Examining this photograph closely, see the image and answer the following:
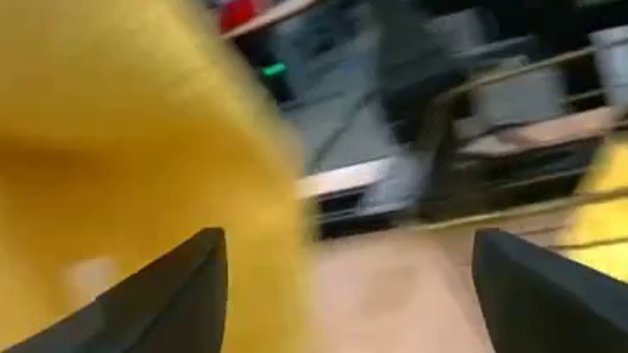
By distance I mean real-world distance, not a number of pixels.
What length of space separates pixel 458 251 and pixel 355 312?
102 mm

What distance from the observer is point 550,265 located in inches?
3.39

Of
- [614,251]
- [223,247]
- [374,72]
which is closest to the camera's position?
[223,247]

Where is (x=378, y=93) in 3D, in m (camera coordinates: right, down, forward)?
(0.056, -0.073, 0.492)

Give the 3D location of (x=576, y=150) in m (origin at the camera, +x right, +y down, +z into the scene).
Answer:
(0.233, -0.023, 0.499)

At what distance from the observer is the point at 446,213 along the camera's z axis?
1.752ft

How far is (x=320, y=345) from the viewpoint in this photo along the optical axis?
0.447 meters

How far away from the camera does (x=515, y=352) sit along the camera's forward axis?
98mm

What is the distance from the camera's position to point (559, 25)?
828 millimetres

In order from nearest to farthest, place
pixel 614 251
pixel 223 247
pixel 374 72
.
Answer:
1. pixel 223 247
2. pixel 614 251
3. pixel 374 72

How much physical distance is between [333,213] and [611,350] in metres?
0.548

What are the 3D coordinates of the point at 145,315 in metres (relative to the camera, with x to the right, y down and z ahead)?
(-0.021, 0.017, 0.070)

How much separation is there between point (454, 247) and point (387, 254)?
0.067 metres

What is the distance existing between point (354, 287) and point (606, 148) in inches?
9.66

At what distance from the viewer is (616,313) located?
7.1cm

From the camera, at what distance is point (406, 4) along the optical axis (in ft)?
1.618

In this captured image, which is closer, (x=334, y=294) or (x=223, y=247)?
(x=223, y=247)

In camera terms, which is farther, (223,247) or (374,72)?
(374,72)

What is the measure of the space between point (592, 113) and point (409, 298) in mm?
300

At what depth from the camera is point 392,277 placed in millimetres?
491

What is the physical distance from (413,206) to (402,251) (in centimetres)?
4.9

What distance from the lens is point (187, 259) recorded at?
0.288 ft
